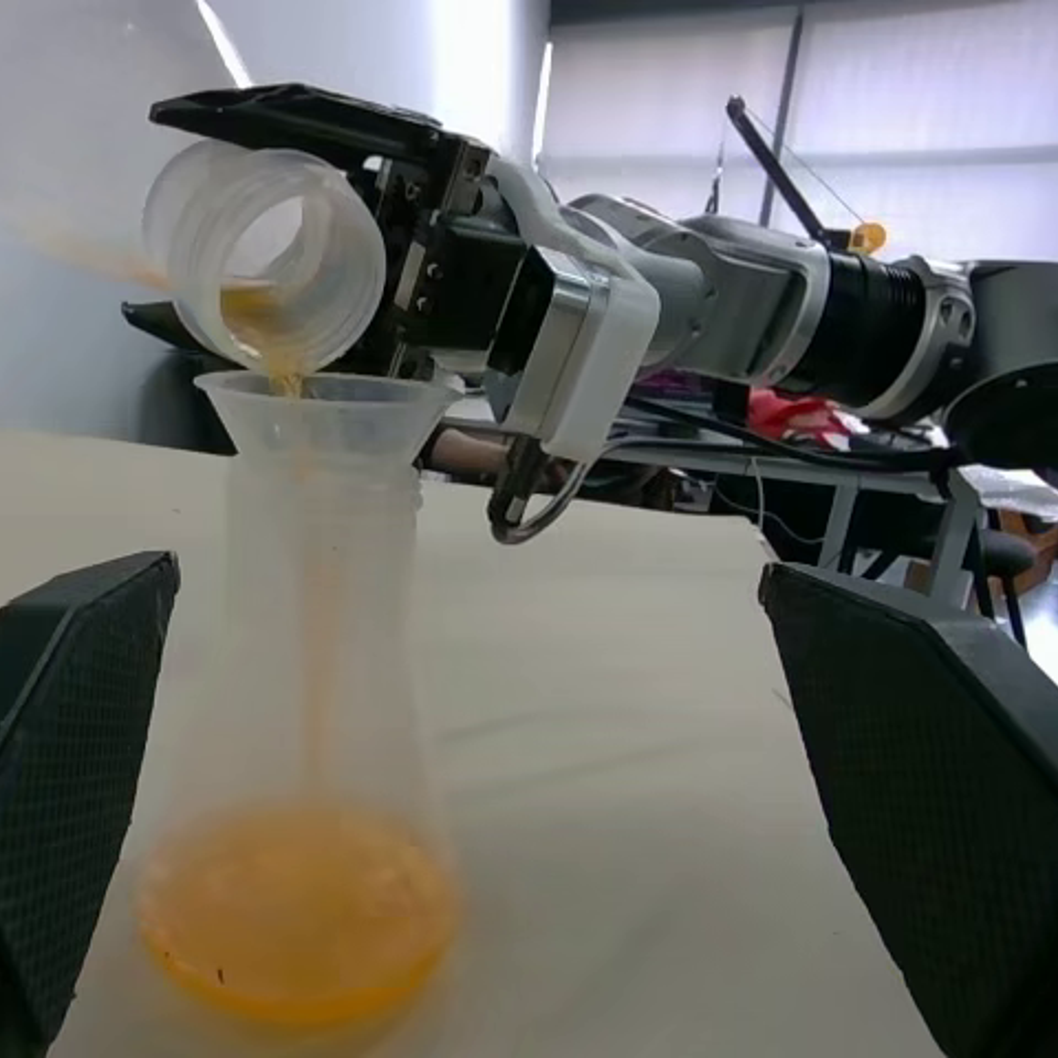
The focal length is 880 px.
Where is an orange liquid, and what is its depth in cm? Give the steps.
Location: (333, 946)
Edge pixels: (139, 913), (457, 913)
Size in the image = 457 − 139 = 318 px
Physical size ≈ 8.1 cm
Distance from the camera = focal length × physical size ÷ size in the image = 880 × 8.1 ÷ 318 = 22.4 cm
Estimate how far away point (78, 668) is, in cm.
7.2
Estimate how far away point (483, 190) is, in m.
0.22
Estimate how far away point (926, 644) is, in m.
0.07
